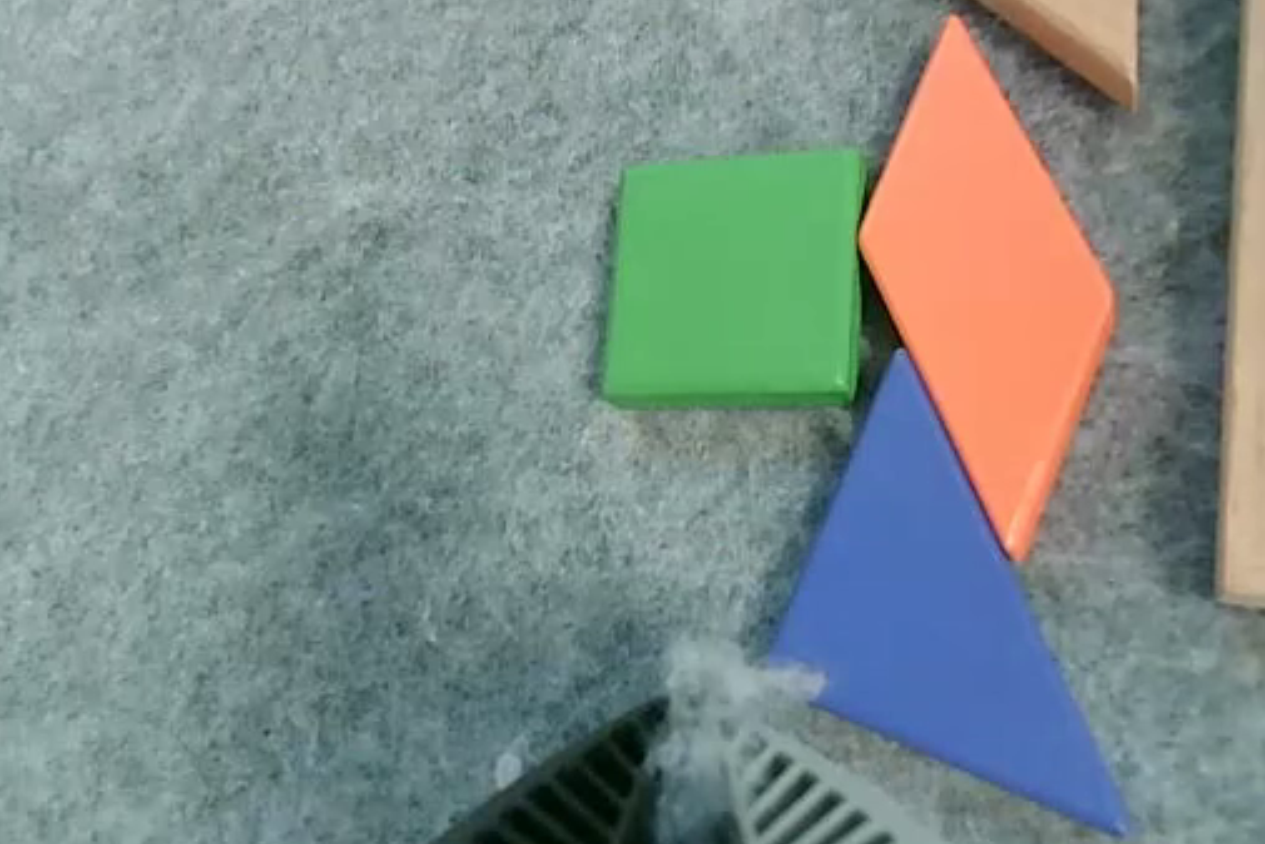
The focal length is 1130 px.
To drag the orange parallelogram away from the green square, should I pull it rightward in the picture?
Yes.

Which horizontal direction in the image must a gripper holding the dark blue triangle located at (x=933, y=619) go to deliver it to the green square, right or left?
Left.

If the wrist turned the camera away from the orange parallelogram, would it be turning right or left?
Left.

